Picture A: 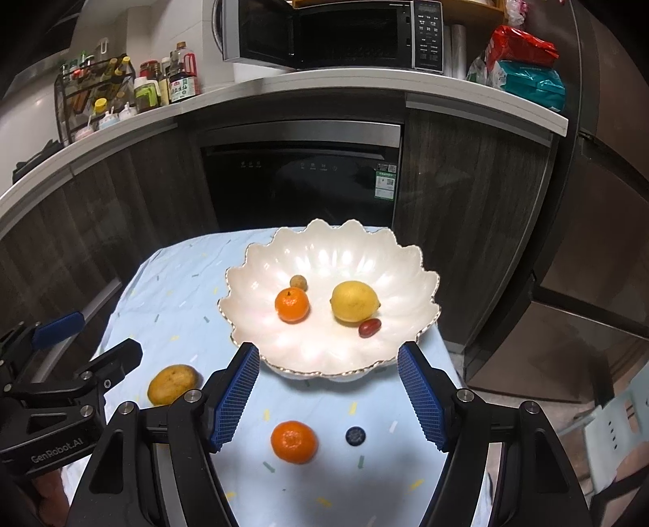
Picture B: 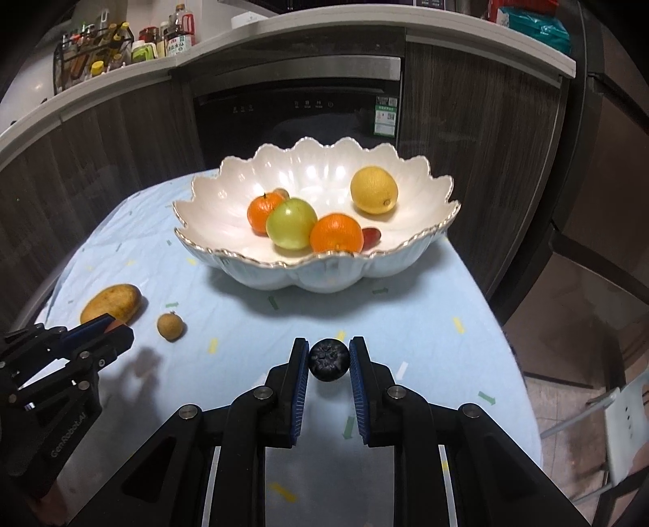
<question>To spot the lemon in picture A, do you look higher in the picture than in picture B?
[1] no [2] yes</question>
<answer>[1]</answer>
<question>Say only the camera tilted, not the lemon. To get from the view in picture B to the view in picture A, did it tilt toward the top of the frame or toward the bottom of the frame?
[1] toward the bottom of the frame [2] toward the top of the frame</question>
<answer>[2]</answer>
